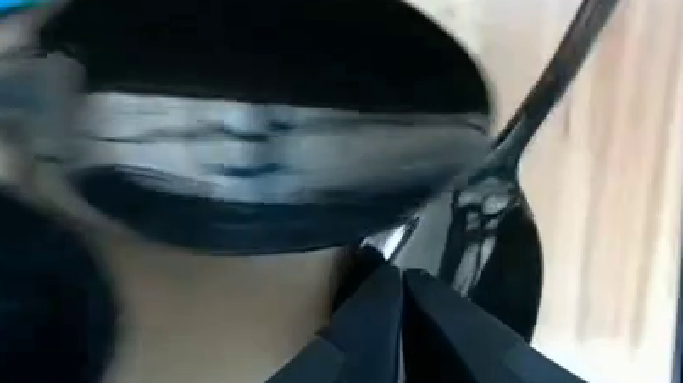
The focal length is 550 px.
Which has the lower depth value, the surface at (38, 292) or the surface at (617, 353)? surface at (38, 292)
In this picture, how far from the camera is the surface at (34, 260)? Answer in centimeters. 9.8
Please report the distance between the lens and the surface at (600, 268). Answer in centimeters. 17.0
